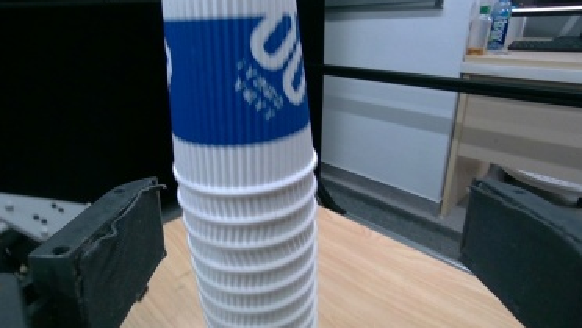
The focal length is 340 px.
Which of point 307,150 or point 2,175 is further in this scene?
point 2,175

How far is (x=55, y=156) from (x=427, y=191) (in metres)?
1.56

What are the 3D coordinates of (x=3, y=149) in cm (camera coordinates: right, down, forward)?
(-93.7, -4.9, 107.0)

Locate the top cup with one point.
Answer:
(235, 69)

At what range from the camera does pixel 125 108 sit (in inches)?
51.17

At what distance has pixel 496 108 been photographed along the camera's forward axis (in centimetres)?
135.1

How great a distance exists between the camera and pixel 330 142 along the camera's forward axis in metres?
1.96

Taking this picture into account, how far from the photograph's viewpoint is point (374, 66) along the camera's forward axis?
1.60 m

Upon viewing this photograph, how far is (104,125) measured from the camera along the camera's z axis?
1259mm

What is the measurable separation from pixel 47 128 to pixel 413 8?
145.1cm

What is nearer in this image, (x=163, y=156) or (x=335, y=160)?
(x=163, y=156)

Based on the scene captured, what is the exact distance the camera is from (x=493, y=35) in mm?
1365

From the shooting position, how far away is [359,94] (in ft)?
5.66

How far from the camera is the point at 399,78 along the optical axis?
121.9 cm

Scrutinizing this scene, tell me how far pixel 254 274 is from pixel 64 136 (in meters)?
1.29

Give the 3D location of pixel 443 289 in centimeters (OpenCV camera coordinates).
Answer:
(20.4, 16.9, 45.5)

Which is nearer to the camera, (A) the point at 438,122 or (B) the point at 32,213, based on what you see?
(B) the point at 32,213

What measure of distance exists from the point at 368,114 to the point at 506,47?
2.066ft
